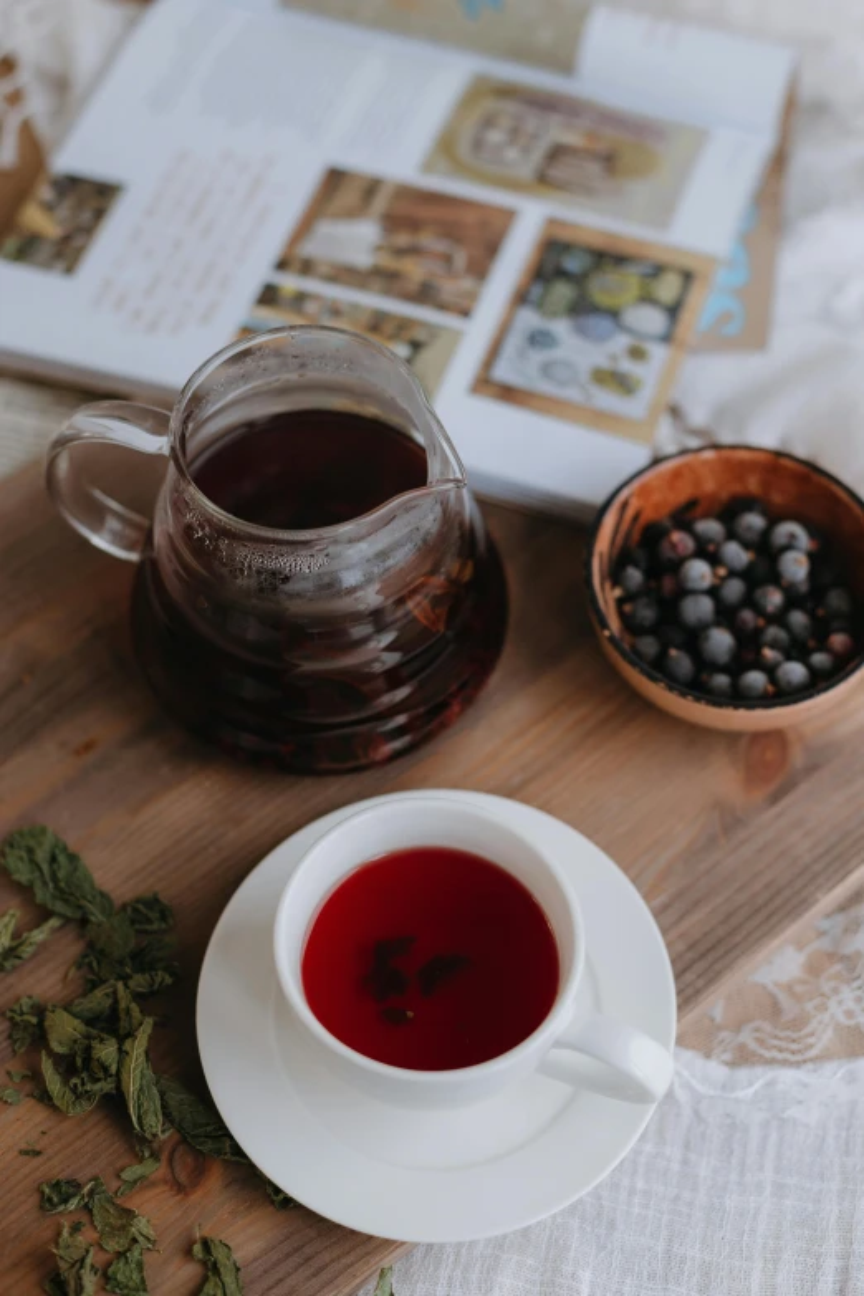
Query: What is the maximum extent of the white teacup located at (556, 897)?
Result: Judging from the image, the white teacup located at (556, 897) is about 12 centimeters long.
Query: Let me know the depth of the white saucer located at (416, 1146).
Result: The estimated depth of the white saucer located at (416, 1146) from the camera is 60 centimeters.
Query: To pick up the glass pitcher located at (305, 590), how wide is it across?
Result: The glass pitcher located at (305, 590) is approximately 12 centimeters in width.
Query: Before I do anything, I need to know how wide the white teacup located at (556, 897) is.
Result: To fit around the white teacup located at (556, 897), the fingers should spread 9 centimeters.
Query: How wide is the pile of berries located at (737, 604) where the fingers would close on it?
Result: A gripper closing on the pile of berries located at (737, 604) needs an opening of about 9 centimeters.
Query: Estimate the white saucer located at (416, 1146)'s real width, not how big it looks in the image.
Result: The physical width of the white saucer located at (416, 1146) comes out to 14 centimeters.
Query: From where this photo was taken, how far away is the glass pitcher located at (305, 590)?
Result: In this image, the depth of the glass pitcher located at (305, 590) is roughly 62 centimeters.
